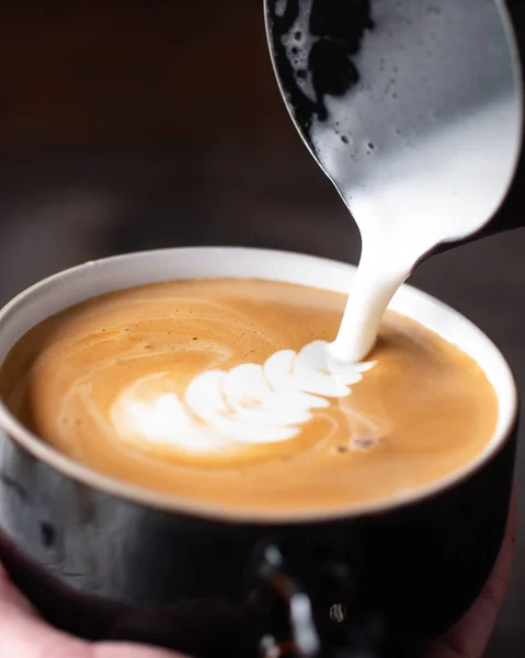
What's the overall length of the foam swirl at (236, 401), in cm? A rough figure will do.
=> 6cm
